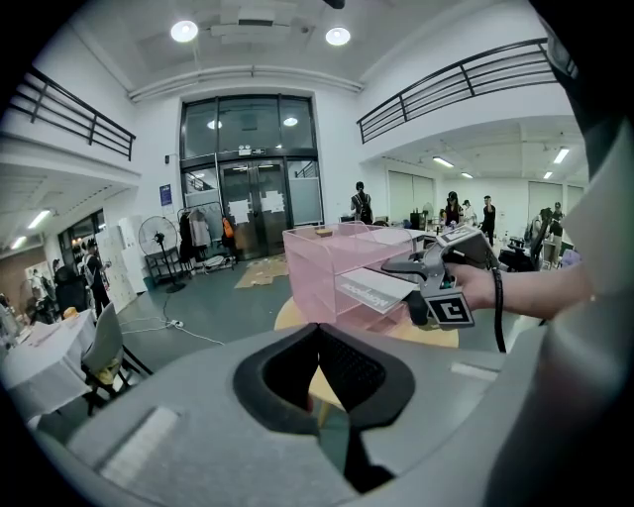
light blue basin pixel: no light blue basin in view
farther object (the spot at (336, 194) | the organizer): the spot at (336, 194)
